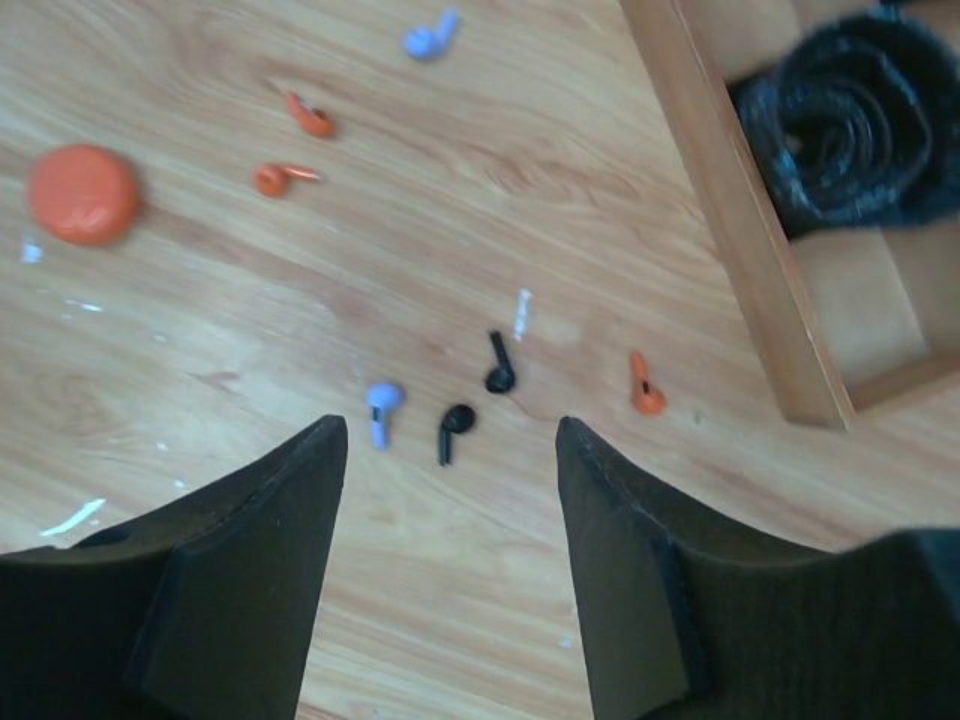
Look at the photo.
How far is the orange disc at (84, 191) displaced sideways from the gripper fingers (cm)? Roughly 18.2 cm left.
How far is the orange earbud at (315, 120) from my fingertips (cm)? It measures 21.4 cm.
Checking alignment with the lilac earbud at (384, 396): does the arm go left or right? I'm going with left.
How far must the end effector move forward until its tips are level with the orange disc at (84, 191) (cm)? That'd be 15.9 cm.
